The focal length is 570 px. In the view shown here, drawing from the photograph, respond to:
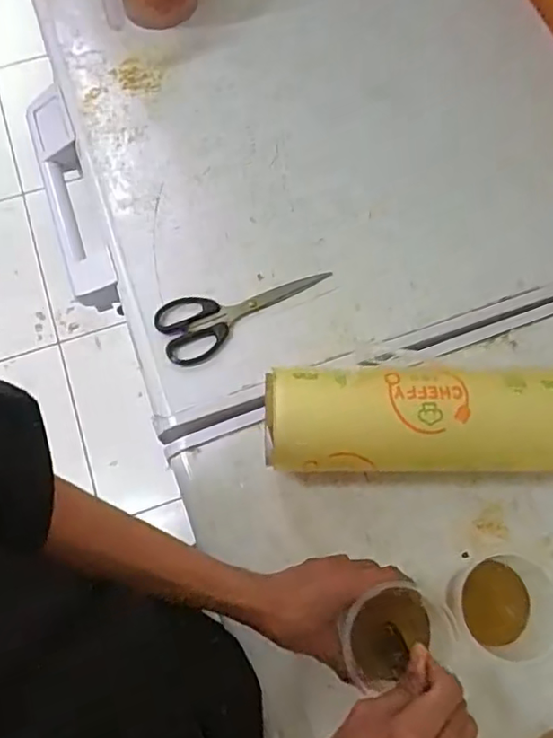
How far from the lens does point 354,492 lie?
571 millimetres

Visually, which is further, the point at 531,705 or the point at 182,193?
the point at 182,193

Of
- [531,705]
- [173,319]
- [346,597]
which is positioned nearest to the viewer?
[346,597]

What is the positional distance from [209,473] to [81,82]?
1.761ft

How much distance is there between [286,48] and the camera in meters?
0.754

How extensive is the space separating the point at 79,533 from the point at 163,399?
26.0 cm

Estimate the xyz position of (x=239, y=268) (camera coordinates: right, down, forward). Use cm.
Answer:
(-4.2, -11.4, 65.3)

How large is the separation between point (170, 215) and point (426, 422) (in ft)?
1.289

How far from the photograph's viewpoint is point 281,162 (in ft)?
2.301

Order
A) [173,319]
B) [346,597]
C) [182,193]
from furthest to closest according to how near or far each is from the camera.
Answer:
[182,193]
[173,319]
[346,597]

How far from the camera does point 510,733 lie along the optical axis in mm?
495

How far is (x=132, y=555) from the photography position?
377mm

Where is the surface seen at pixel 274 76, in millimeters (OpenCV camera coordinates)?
(-3, -377, 742)

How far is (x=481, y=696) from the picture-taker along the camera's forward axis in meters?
0.500

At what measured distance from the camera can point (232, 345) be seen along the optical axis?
24.58 inches

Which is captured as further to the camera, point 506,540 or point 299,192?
point 299,192

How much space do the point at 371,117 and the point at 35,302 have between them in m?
1.188

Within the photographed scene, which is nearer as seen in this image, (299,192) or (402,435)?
(402,435)

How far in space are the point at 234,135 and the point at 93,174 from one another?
181 mm

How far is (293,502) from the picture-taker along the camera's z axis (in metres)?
0.577

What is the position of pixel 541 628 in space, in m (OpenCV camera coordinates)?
(0.246, 0.241, 0.533)

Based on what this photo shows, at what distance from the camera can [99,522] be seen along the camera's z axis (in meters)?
0.370

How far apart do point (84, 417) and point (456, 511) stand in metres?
1.178
